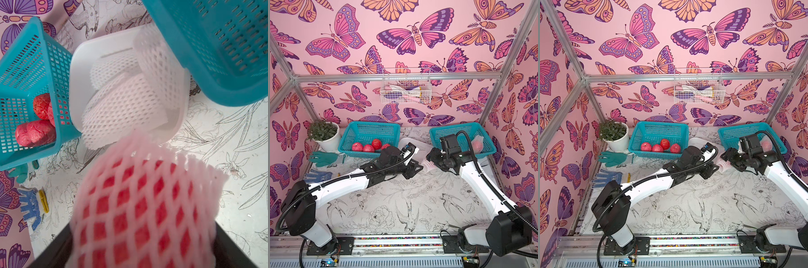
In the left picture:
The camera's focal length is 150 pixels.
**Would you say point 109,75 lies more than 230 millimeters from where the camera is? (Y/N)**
Y

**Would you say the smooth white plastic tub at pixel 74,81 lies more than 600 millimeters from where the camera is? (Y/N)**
N

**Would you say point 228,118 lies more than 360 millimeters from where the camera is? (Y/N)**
N

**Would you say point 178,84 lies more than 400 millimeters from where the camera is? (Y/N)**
N

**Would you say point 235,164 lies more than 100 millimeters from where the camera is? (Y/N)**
Y

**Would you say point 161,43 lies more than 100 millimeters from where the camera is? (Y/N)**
Y

